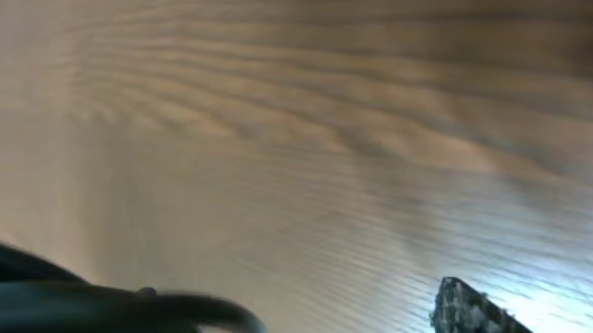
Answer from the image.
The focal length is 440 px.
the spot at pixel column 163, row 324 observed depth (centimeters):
8.4
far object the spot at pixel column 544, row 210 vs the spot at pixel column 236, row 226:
spot at pixel column 236, row 226
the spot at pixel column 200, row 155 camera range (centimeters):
30.3
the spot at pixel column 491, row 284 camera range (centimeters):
17.1
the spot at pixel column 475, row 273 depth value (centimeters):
17.5
